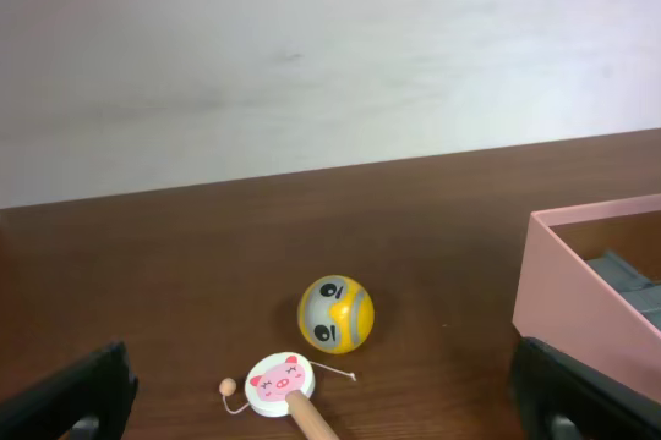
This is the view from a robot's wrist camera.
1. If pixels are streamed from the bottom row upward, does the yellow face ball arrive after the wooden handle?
yes
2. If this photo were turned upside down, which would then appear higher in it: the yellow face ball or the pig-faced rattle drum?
the pig-faced rattle drum
